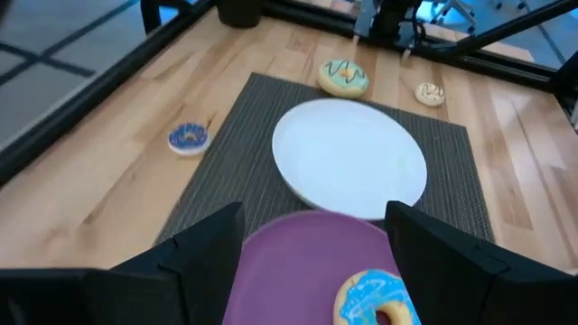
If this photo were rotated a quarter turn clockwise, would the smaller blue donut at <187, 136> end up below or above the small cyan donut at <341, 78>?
above
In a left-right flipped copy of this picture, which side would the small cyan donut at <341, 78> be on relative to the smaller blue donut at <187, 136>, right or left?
left
